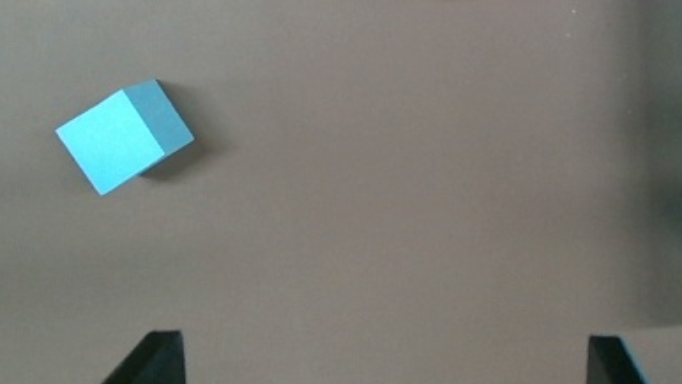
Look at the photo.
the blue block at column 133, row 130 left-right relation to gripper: left
